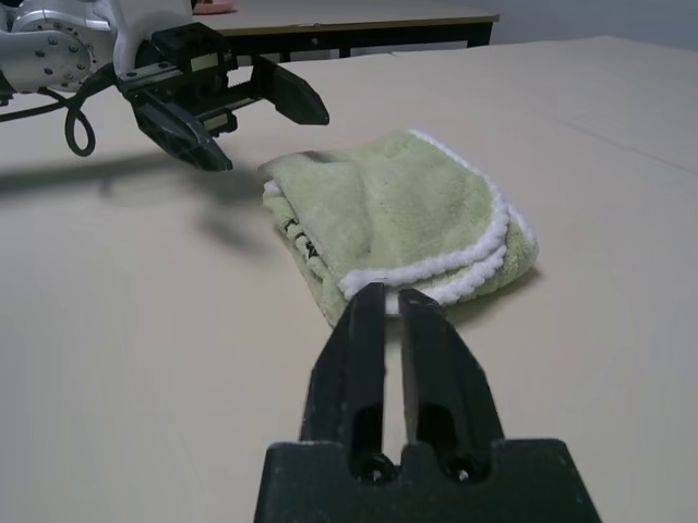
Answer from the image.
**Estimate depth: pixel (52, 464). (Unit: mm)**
about 150 millimetres

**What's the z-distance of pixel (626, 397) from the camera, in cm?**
about 18.3 centimetres

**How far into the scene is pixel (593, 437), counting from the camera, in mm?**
about 166 millimetres

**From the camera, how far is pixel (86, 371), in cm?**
about 18.2 centimetres

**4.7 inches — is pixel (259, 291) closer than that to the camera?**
no

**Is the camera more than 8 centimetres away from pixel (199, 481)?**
yes

